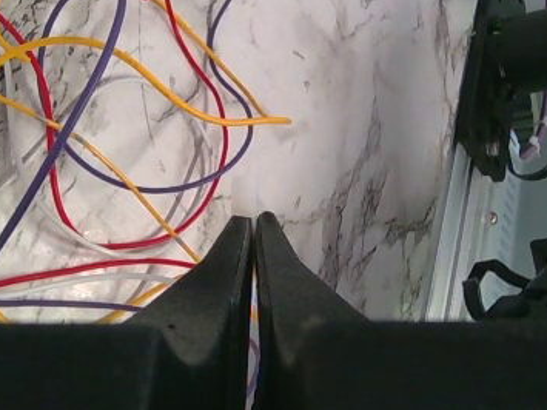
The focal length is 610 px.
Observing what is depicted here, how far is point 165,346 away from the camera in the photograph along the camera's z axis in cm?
4.0

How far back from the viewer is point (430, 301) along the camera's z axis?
36.8 centimetres

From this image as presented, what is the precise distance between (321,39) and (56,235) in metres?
0.173

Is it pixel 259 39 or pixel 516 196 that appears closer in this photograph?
pixel 259 39

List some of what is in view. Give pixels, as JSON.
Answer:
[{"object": "wires", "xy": [77, 84]}]

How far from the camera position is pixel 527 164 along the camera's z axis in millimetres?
529

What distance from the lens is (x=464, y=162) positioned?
1.388 feet

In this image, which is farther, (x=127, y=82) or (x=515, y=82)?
(x=515, y=82)

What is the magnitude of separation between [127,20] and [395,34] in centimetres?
20.0

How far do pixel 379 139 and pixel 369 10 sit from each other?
7.5 centimetres

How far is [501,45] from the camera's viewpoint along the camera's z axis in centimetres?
44.5

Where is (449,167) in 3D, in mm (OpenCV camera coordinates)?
(116, -25, 402)

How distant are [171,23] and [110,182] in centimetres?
7.2

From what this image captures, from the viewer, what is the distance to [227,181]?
0.243m

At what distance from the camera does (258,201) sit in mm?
257

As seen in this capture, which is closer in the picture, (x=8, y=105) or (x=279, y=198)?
(x=8, y=105)

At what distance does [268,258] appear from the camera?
0.109 metres

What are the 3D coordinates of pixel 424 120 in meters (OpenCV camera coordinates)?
(0.095, -0.053, 0.379)
